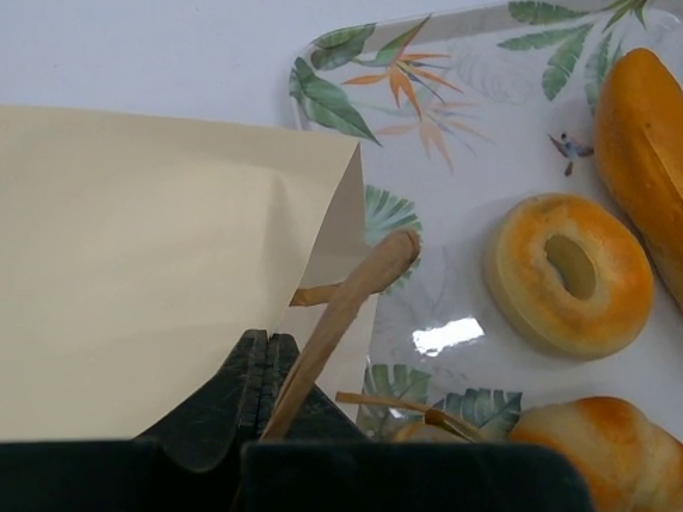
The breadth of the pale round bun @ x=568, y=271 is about nine centimetres.
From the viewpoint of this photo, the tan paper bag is twenty-six centimetres away.
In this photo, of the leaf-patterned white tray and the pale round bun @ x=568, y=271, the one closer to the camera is the pale round bun.
